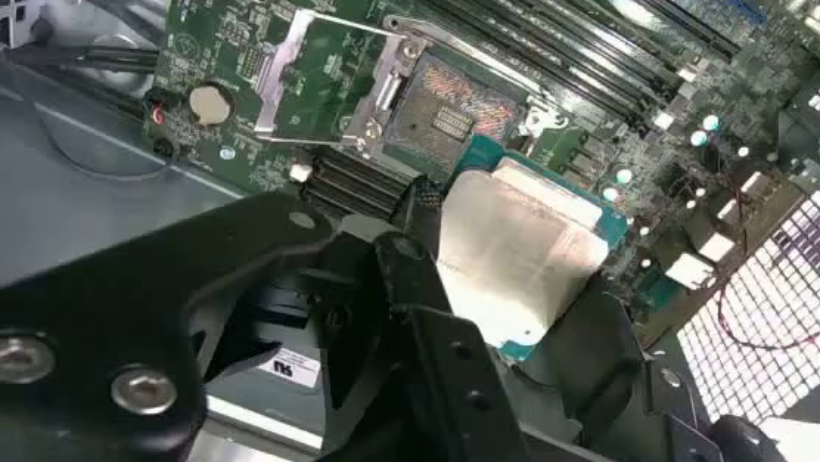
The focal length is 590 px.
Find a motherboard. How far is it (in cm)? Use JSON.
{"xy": [335, 68], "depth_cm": 28.8}
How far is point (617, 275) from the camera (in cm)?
35.6
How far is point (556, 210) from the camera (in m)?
0.140
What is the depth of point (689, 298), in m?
0.333
